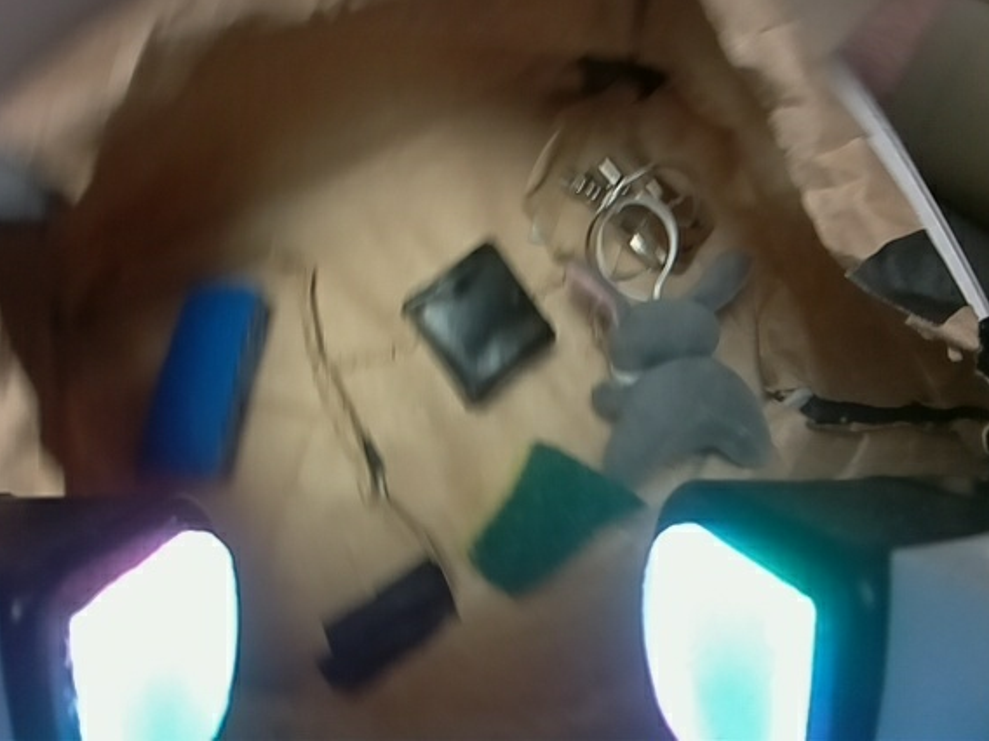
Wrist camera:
Q1. Hey, quick question: would the blue block @ 206,376 be too wide for the gripper if the fingers open to 6 cm? (yes/no)
A1. No.

Q2. hey, in this photo is the grey soft toy @ 685,383 on the left or right side of the blue block @ 206,376?
A2. Right.

Q3. is the grey soft toy @ 685,383 down or up from the green sponge @ 551,515 in the frame
A3. Up.

Q4. Direction in the image for moving the blue block @ 206,376 to the green sponge @ 551,515? Answer up or down.
A4. Down.

Q5. Determine if the green sponge @ 551,515 sits right or left of the blue block @ 206,376 in the picture.
A5. Right.

